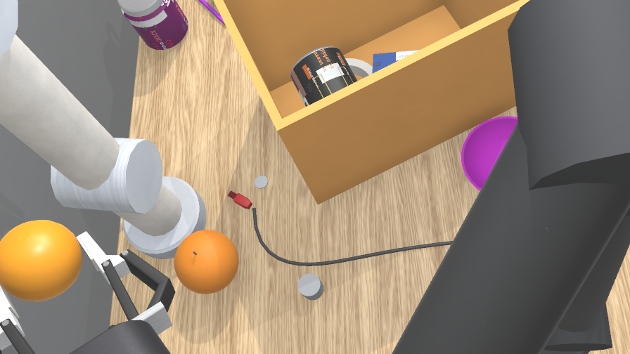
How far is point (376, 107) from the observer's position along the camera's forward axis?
657 mm

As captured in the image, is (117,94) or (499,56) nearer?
(499,56)

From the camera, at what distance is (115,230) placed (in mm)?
1257

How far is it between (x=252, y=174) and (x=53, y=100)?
0.345 m

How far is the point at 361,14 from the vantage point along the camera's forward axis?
828mm

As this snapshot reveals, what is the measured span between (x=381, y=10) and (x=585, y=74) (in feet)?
2.214

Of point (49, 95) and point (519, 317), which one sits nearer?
point (519, 317)

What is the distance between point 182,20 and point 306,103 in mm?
288

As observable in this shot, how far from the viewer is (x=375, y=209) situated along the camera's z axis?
795 mm

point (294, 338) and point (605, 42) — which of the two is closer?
point (605, 42)

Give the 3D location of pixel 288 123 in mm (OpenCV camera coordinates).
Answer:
(-26, -53, 613)

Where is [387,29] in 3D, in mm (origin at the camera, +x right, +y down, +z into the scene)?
(103, -212, 881)

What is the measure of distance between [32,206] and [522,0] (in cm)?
79.7

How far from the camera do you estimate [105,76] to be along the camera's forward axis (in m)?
1.278

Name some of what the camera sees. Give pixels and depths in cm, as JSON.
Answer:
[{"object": "cylinder", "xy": [311, 286], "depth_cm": 74.7}, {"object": "plug", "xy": [240, 199], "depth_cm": 82.3}, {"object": "coin", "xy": [261, 182], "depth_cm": 83.9}]

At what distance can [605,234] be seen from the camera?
0.687ft

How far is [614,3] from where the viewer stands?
198mm

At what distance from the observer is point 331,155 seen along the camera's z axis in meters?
0.709
